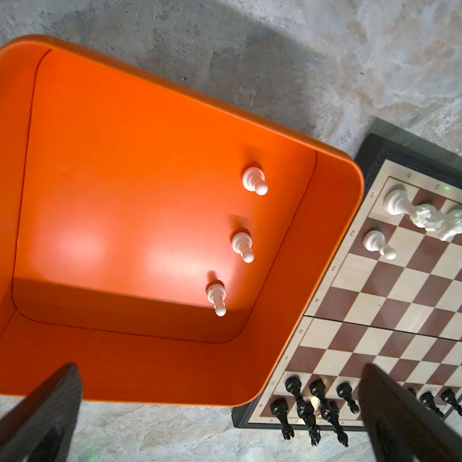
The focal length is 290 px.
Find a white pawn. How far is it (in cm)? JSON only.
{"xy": [376, 243], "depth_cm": 22.2}
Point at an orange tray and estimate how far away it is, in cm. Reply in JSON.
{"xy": [114, 199], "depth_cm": 19.2}
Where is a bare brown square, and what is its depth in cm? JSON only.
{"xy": [350, 333], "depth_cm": 27.0}
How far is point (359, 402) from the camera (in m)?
0.10
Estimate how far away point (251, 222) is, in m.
0.22
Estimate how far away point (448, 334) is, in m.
0.30
